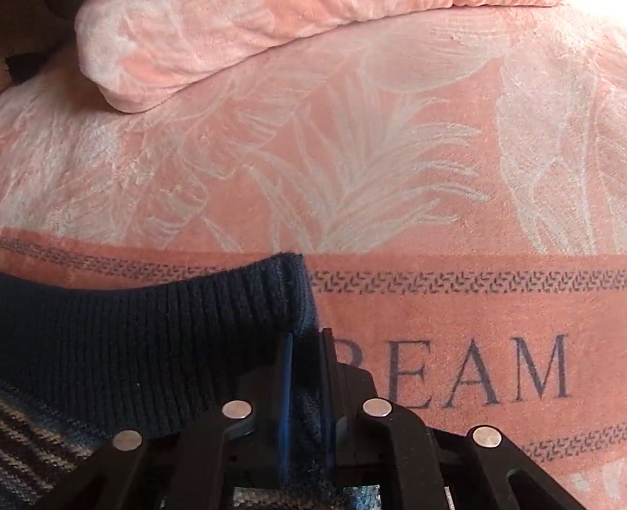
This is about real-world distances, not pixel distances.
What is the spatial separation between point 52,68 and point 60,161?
0.948 feet

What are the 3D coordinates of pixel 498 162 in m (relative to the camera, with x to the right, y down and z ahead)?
(0.141, -0.069, 0.239)

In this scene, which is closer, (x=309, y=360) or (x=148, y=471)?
(x=148, y=471)

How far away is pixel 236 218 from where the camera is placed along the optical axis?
25.5 centimetres

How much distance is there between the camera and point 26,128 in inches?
14.49

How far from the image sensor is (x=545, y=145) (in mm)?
240

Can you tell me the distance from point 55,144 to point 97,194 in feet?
0.465

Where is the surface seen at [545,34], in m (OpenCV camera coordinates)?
(0.279, -0.259, 0.297)

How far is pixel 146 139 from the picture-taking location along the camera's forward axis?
1.001ft

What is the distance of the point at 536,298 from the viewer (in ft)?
0.652

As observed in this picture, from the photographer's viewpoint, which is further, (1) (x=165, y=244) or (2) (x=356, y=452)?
(1) (x=165, y=244)

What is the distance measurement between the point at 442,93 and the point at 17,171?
49.5cm

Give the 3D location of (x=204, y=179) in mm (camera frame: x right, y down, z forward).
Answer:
(-88, -61, 275)

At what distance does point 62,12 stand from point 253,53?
43.3 cm

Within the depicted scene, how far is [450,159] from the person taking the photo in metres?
0.246

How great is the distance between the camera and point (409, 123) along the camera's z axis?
0.264 metres

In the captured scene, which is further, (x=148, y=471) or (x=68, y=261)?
(x=68, y=261)

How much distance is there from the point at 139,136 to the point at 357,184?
22.2cm

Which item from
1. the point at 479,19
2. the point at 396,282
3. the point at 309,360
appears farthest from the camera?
the point at 479,19

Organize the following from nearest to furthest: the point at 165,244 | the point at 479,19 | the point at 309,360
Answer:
the point at 309,360, the point at 165,244, the point at 479,19

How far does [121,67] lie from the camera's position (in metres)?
0.256

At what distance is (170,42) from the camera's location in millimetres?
254

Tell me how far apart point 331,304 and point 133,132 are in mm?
264
